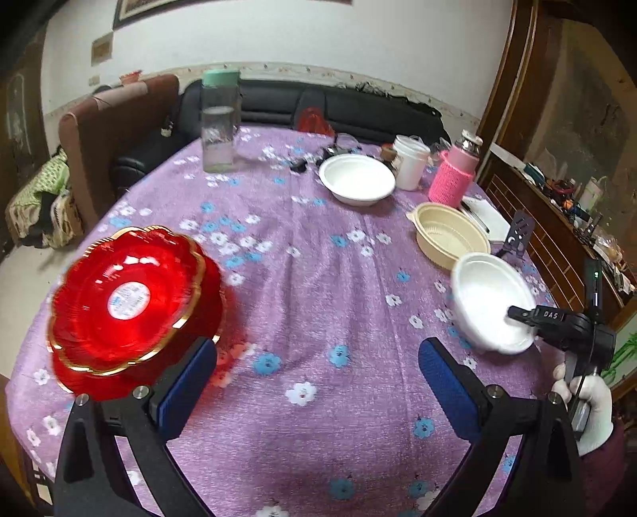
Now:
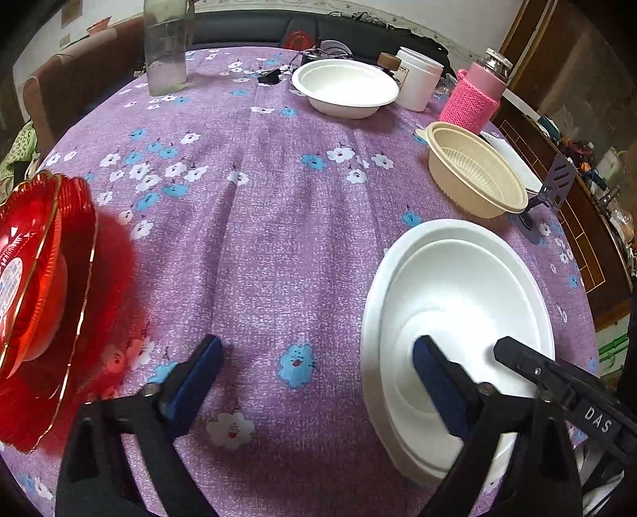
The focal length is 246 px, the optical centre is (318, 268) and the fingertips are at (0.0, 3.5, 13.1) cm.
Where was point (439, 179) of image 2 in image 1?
[423, 247]
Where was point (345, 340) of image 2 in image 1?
[365, 345]
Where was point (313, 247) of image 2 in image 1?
[343, 295]
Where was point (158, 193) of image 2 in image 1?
[242, 257]
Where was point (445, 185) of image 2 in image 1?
[427, 251]
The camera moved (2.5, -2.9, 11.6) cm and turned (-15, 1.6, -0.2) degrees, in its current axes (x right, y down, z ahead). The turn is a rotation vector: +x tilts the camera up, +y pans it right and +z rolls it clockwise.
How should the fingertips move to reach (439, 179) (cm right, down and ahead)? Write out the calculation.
Same point in image 1: (423, 247)
Lens distortion: too large to triangulate
Estimated depth ~ 22.8 cm
Right of the camera ~ 13.0 cm
Down from the camera ~ -9.5 cm
From the fingertips = (right, down, depth) - fingertips = (13.0, -9.5, 22.8) - (0.0, 3.5, 13.1) = (13.0, -13.0, 9.7) cm
If I closed now, would that point be between the fingertips? no
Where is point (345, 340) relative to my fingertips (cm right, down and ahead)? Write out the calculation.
Same point in image 1: (365, 345)
Lens distortion: small
Corrected for the turn = (365, 345) rotated by (15, -1.6, 0.2) degrees = (356, 278)
Shift in y = 278 - 340 = -62 px
Pixels from centre = 278 - 268 = 10 px
Depth = (focal length * move down - pixels from centre * move ahead) / shift = (246 * (-2.9) - 10 * 11.6) / (-62) = (-713.4 - 116) / (-62) = -829.4 / (-62) = 13.4 cm
Right of the camera ~ 1.5 cm
Down from the camera ~ 4.1 cm
From the fingertips = (right, down, depth) - fingertips = (1.5, 4.1, 13.4) - (0.0, 3.5, 13.1) = (1.5, 0.6, 0.3) cm
If I closed now, would that point be between the fingertips? yes
